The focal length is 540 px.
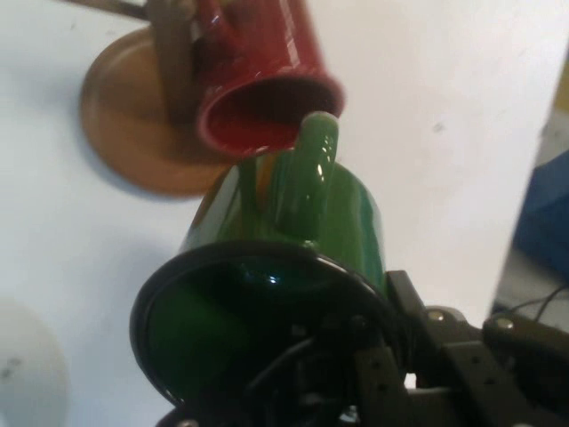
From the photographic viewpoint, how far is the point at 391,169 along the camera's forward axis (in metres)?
0.417

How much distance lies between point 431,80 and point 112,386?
33.4cm

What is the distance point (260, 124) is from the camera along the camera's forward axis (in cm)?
37.8

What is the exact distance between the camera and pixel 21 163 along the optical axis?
1.271 feet

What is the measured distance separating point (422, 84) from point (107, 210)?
0.266 metres

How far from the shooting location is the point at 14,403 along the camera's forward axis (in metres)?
0.350

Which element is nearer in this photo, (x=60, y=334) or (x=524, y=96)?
(x=60, y=334)

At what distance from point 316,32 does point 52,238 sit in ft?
0.849

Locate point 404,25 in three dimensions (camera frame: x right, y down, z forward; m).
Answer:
(0.100, -0.157, 0.453)

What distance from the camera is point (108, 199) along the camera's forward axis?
38.9cm

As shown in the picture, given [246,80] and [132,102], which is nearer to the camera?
[246,80]

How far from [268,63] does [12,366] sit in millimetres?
257

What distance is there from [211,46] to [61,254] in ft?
0.589

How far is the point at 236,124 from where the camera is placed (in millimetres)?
369

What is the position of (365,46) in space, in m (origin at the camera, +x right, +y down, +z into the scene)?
(0.066, -0.136, 0.443)

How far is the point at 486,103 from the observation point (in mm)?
442

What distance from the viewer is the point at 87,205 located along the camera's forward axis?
0.386 meters

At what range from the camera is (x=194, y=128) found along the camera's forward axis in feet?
1.311

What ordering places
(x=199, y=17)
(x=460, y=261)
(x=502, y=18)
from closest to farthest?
(x=199, y=17) < (x=460, y=261) < (x=502, y=18)

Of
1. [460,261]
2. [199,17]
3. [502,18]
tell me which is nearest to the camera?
[199,17]

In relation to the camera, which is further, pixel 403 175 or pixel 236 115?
pixel 403 175

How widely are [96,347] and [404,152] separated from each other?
0.266 metres

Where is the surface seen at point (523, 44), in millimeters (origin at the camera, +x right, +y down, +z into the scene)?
(202, -143, 461)
